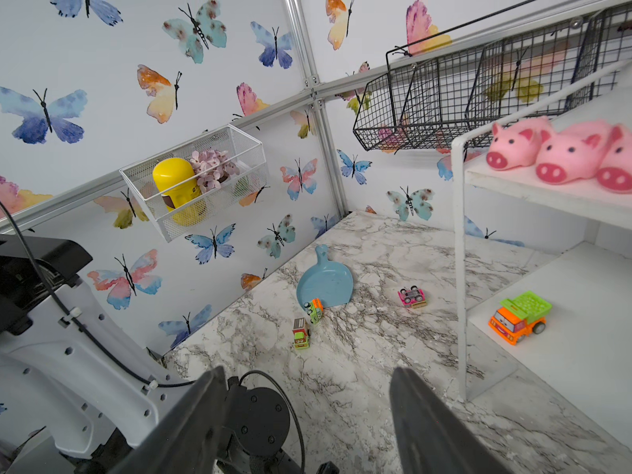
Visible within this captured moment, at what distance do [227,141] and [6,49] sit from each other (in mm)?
402

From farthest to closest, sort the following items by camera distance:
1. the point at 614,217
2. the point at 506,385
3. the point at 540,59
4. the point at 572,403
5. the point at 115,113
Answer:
the point at 115,113
the point at 540,59
the point at 506,385
the point at 572,403
the point at 614,217

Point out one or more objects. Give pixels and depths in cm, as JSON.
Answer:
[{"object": "green bed", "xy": [532, 303], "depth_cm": 28.5}, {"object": "white shelves", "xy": [576, 197], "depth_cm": 17.0}]

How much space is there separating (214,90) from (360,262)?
564 millimetres

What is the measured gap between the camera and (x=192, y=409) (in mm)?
70

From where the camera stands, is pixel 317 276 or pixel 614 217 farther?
pixel 317 276

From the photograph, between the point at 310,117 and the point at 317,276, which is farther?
the point at 310,117

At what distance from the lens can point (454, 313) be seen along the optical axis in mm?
524

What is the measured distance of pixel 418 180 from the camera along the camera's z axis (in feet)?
2.368

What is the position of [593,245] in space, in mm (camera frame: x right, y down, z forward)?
(351, 9, 359)

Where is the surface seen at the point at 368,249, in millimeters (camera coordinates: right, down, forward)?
(145, 32, 756)

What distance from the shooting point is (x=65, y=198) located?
478mm

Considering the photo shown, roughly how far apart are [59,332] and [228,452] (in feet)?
0.588

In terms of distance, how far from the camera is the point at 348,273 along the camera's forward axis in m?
0.675

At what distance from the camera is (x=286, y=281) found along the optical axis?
737 mm

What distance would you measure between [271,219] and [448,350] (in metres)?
0.576

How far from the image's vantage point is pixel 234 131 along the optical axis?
625 mm

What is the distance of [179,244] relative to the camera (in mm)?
685
